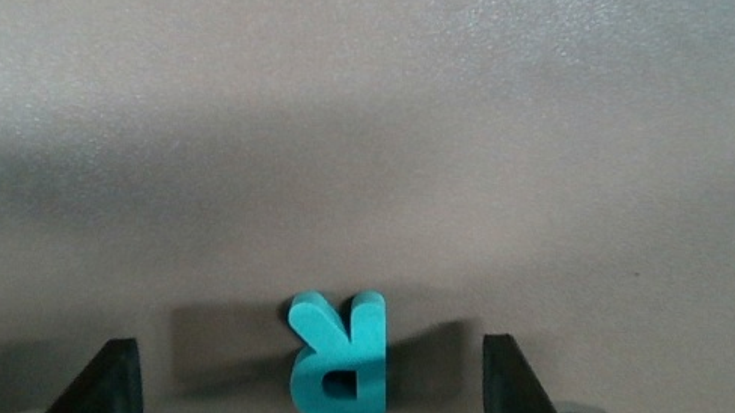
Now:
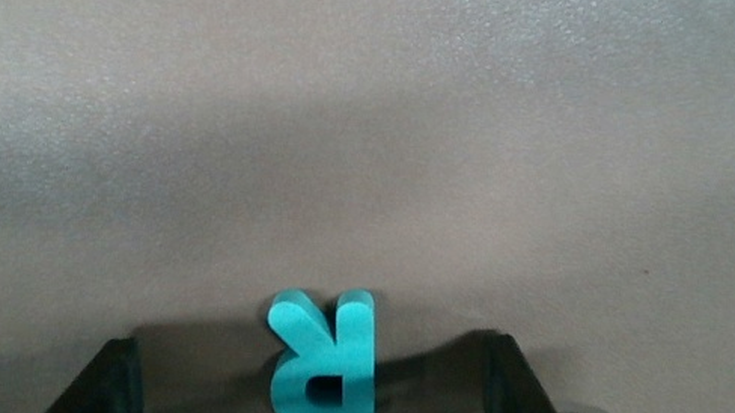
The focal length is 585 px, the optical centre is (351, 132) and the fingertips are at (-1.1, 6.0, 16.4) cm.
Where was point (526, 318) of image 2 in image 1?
[526, 318]
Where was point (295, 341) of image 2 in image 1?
[313, 339]
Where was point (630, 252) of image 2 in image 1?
[621, 256]
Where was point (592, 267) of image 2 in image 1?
[586, 270]
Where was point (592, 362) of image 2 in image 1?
[587, 358]
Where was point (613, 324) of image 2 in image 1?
[606, 323]
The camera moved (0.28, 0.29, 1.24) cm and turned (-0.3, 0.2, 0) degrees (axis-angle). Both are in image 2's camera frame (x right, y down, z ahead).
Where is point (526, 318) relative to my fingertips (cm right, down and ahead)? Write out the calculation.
Match in image 1: (526, 318)
Lens distortion: small
Corrected for the turn = (526, 318) rotated by (0.3, -0.2, 0) degrees = (523, 314)
Shift in y = 314 - 318 = -4 px, too small to triangulate
Estimated depth: about 14.6 cm
Right of the camera = (x - centre x) * depth / focal length = (526 - 351) * 14.6 / 585 = 4.4 cm
Down from the camera = (y - centre y) * depth / focal length = (318 - 132) * 14.6 / 585 = 4.6 cm
Offset = (right, down, depth) - fingertips = (4.4, 4.6, 14.6) - (-1.1, 6.0, 16.4) = (5.5, -1.4, -1.8) cm
Between the fingers? no
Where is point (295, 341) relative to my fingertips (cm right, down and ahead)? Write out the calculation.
Match in image 1: (313, 339)
Lens distortion: small
Corrected for the turn = (313, 339) rotated by (0.3, -0.2, 0) degrees = (311, 336)
Shift in x = 311 - 295 = 16 px
Pixels from centre = 311 - 351 = -40 px
Depth = (focal length * move right - pixels from centre * move ahead) / shift = (585 * 0.28 - (-40) * 1.24) / 16 = (163.8 - (-49.6)) / 16 = 213.4 / 16 = 13.3 cm
Right of the camera = (x - centre x) * depth / focal length = (295 - 351) * 13.3 / 585 = -1.3 cm
Down from the camera = (y - centre y) * depth / focal length = (341 - 132) * 13.3 / 585 = 4.8 cm
Offset = (right, down, depth) - fingertips = (-1.3, 4.8, 13.3) - (-1.1, 6.0, 16.4) = (-0.2, -1.2, -3.1) cm
Between the fingers? maybe
